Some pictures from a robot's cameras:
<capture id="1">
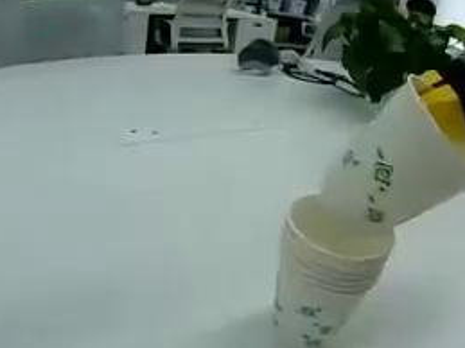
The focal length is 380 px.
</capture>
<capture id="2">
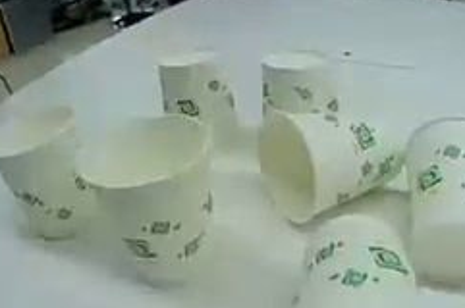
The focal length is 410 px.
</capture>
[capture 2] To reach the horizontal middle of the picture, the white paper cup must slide right.
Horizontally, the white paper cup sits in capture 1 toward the right.
